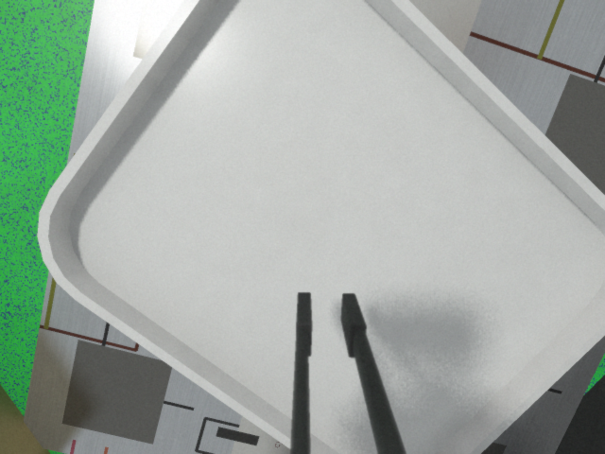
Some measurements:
1. How far in front of the tool tip does the surface at x=50, y=148 sit along the approach axis, ignoring sideways offset, in cm? Tell me briefly.
Around 6.4 cm forward.
2. How far does the tray located at x=327, y=206 sit from the gripper fingertips, in cm? Tell me briefly.
Around 6.9 cm, I'd say.
3. Looking down from my wrist, is the surface at x=50, y=148 off to my left? Return a boolean.
True
4. What offset, measured in the gripper's frame, separates the fingertips from the surface at x=528, y=315, in cm? Use a full sentence.
The surface at x=528, y=315 is 12.9 cm to the right, 3.8 cm down and 6.3 cm forward.
5. How far would the fingers have to move in a straight line to touch the surface at x=536, y=386, in cm? Tell me briefly.
About 15.6 cm.
6. How far above or below the gripper's pointing line does the surface at x=50, y=148 sit in the in-hand camera, in cm? Tell me briefly.
That's 6.2 cm up, gripper frame.
